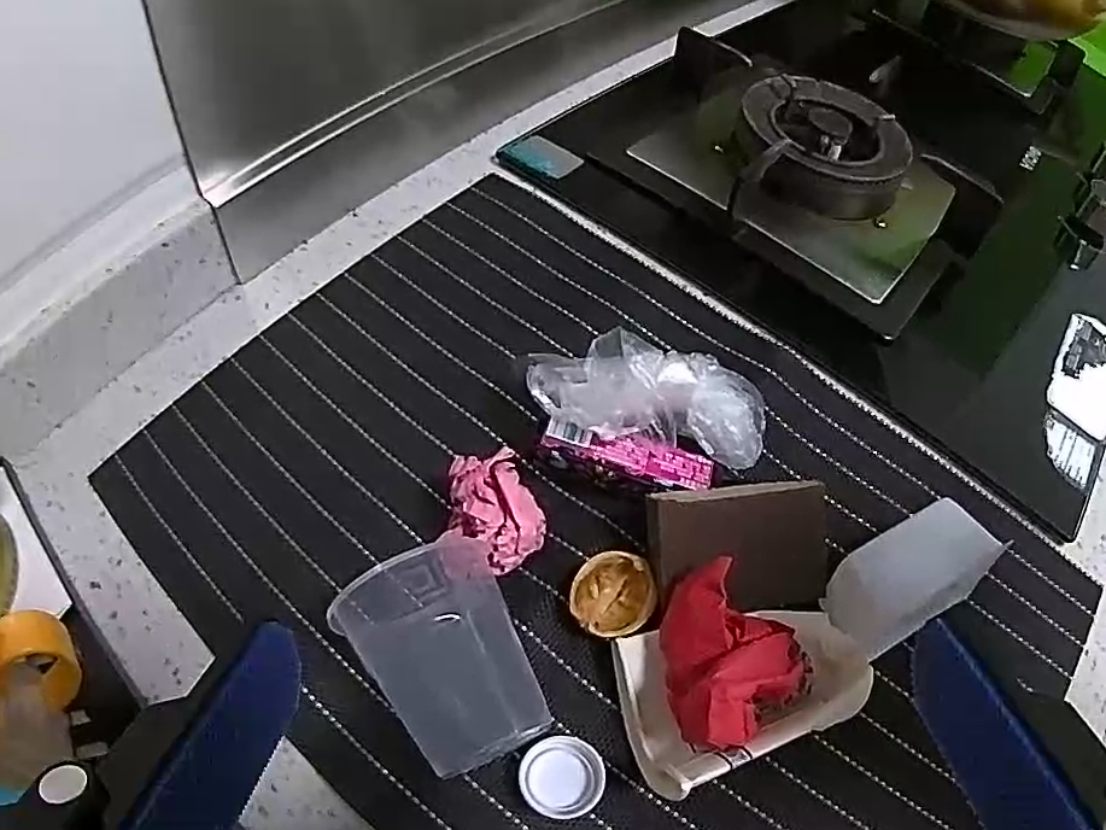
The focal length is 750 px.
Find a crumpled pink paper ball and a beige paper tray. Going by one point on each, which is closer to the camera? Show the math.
Crumpled pink paper ball: at (498, 509), depth ≈ 28.5 cm
Beige paper tray: at (764, 736), depth ≈ 23.4 cm
Depths: 23.4 < 28.5
Closer: beige paper tray
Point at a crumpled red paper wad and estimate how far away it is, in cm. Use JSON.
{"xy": [727, 670], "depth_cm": 23.5}
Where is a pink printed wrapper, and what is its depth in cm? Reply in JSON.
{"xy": [625, 459], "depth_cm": 30.9}
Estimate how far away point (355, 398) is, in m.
0.348
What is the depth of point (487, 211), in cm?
43.0
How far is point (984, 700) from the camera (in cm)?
8.3
